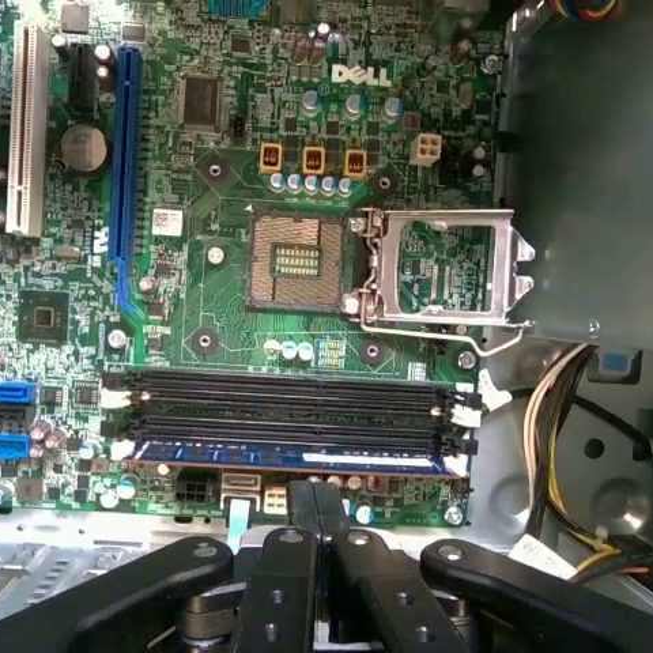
Q1. Can I get the width of the open processor socket?
A1. ~1.6 inches.

Q2. From this vantage point, how far off is the ram?
A2. ~9.1 inches.

Q3. Give me the range from the camera to the open processor socket.
A3. ~9.4 inches.

